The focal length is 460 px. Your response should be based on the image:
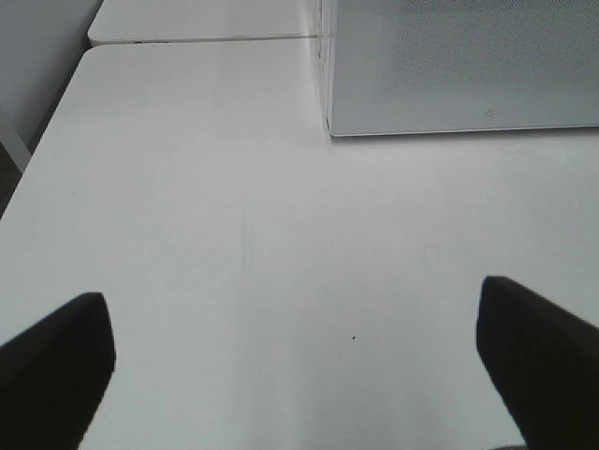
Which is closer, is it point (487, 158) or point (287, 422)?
point (287, 422)

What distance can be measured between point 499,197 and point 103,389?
448mm

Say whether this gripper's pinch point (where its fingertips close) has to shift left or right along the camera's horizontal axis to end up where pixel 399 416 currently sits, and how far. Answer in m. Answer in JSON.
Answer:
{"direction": "right", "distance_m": 0.074}

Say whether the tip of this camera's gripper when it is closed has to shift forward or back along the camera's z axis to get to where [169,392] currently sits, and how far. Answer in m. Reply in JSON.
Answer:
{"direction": "forward", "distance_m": 0.236}

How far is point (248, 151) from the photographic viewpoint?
0.544 metres

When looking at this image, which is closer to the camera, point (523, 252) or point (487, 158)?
point (523, 252)

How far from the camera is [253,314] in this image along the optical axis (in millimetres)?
399

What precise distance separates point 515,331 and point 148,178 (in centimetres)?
47.1

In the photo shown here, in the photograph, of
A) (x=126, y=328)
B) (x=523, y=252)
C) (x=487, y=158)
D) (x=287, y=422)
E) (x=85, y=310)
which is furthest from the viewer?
(x=487, y=158)

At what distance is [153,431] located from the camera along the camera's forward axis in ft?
1.108

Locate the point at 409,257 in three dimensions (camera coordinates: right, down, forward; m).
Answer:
(0.105, 0.050, 0.435)

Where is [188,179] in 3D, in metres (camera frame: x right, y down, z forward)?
(-0.122, -0.028, 0.515)

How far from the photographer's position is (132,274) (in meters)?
0.431

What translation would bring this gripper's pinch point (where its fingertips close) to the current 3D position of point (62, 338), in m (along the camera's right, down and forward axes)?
(-0.049, -0.004, -0.023)

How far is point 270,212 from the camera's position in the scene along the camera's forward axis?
478mm

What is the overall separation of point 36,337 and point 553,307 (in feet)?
0.352

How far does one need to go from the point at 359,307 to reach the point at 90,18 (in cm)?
69.0

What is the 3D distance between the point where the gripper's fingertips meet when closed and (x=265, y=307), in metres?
0.289

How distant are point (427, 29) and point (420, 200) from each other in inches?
6.55

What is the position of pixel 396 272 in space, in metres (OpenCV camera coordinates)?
(0.090, 0.062, 0.424)

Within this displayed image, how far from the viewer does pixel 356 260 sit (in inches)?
17.10

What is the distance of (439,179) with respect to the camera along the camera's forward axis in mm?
501

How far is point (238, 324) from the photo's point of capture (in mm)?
393

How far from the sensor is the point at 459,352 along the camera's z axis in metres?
0.372

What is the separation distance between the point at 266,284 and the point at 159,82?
0.374m

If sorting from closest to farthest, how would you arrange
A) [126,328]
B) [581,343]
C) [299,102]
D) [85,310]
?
[581,343], [85,310], [126,328], [299,102]

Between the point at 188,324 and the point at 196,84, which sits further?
the point at 196,84
